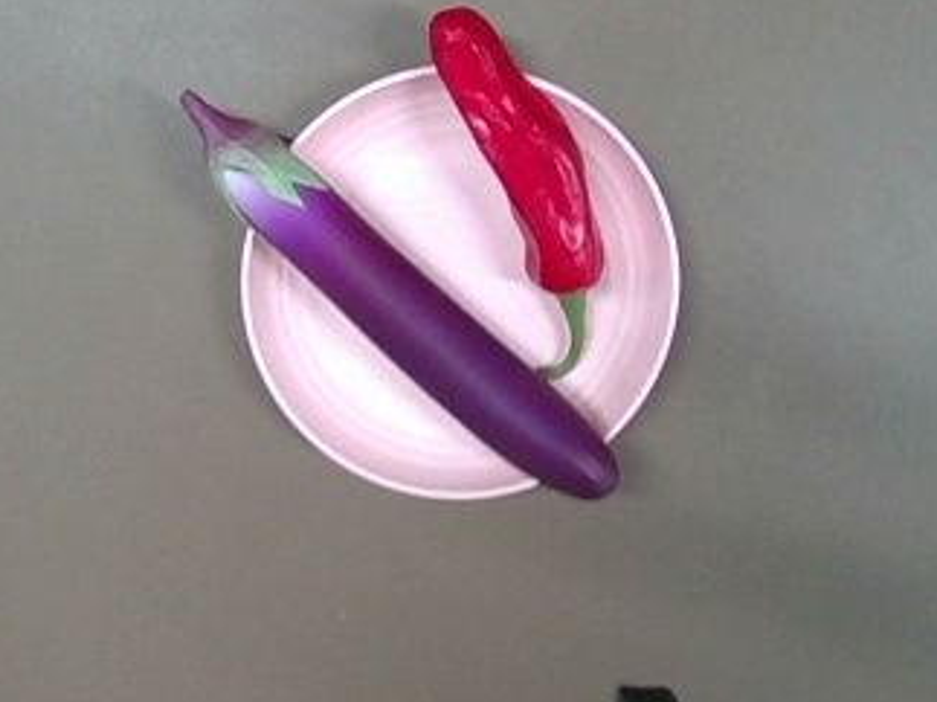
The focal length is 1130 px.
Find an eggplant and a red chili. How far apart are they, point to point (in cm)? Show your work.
Eggplant: pixel (277, 195), depth ~ 47.4 cm
Red chili: pixel (529, 146), depth ~ 47.2 cm
Difference across the image ~ 10.8 cm
Depth difference = 47.4 - 47.2 = 0.2 cm
Total distance = sqrt(difference across the image**2 + depth difference**2) = sqrt(10.8**2 + 0.2**2) = 10.8 cm
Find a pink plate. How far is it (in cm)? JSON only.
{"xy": [393, 146], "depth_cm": 52.5}
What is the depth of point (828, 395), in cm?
53.5
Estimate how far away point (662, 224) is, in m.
0.503
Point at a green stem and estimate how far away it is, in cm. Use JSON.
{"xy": [572, 306], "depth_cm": 51.7}
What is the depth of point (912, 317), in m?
0.527
